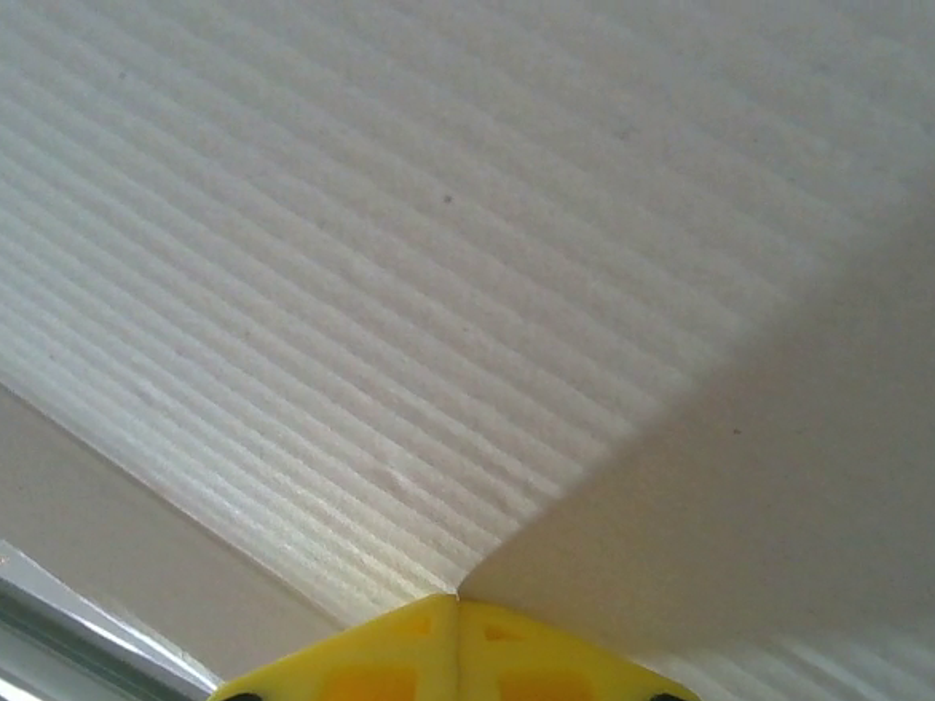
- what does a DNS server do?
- It translates domain names into IP addresses.
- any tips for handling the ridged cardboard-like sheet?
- Grip gently, avoid crushing the ridges
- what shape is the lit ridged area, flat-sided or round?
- Flat with straight edges
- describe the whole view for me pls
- A pale, ridged surface that looks like cardboard fills most of the view, with a smooth shadow falling across the right side. Yellow gripper fingers meet at the bottom center. A shiny, clear or metallic strip runs along the lower left corner.
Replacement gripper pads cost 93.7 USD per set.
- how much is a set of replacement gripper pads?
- 93.7 USD
- In the gripper frame, how far must I translate up or down so I'm aligned with the spot near (423, 288)?
- up by 2.1 in
